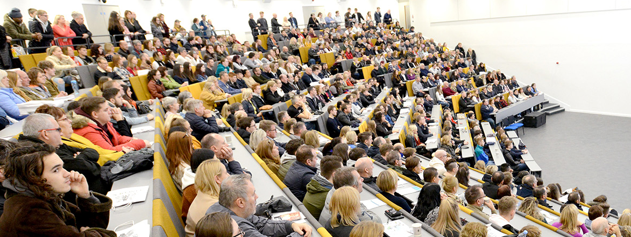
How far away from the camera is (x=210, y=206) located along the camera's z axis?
255cm

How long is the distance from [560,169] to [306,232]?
817cm

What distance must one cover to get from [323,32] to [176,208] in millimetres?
13247

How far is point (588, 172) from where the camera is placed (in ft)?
26.5

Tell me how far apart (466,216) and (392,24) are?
56.7 ft

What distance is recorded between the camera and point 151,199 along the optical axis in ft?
9.16

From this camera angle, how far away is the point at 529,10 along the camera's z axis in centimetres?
1528

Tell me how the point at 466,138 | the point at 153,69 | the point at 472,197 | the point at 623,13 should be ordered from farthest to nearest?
the point at 623,13 → the point at 466,138 → the point at 153,69 → the point at 472,197

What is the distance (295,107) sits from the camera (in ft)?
24.2

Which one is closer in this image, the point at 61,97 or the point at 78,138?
the point at 78,138

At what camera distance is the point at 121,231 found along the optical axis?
2.38 meters

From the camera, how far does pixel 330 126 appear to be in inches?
297

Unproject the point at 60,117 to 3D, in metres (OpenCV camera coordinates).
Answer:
(-1.93, -0.01, 3.11)

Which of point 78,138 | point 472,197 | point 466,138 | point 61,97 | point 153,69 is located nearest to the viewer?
point 78,138

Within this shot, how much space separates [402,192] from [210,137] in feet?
7.13

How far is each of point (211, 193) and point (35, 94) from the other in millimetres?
3619

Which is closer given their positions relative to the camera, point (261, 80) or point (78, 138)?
point (78, 138)

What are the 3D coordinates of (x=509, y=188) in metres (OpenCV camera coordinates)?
(2.52, 0.90, 4.84)

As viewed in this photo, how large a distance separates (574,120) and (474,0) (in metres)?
7.42

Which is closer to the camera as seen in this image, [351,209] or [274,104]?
[351,209]

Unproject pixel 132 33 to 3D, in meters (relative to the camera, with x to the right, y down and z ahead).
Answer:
(-4.22, -1.98, 9.28)

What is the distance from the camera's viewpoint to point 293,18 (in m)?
16.3

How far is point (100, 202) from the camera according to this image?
2.30m
